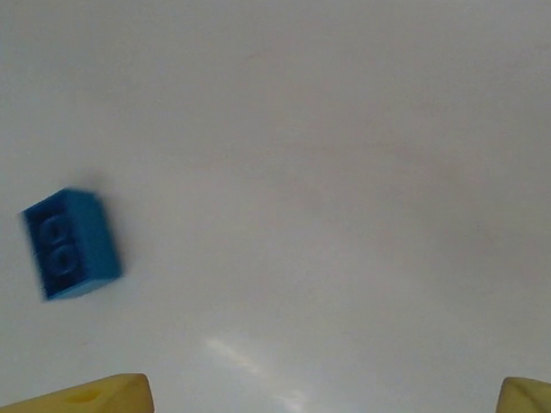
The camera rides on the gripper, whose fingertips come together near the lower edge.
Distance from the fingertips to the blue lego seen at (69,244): 17.4 centimeters.
